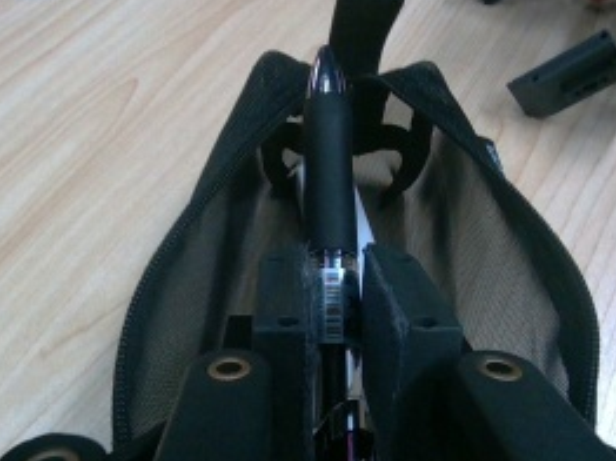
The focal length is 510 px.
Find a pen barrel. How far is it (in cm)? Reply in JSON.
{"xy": [330, 203], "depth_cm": 11.1}
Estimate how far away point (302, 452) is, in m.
0.08
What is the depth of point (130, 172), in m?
0.21
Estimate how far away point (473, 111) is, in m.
0.23
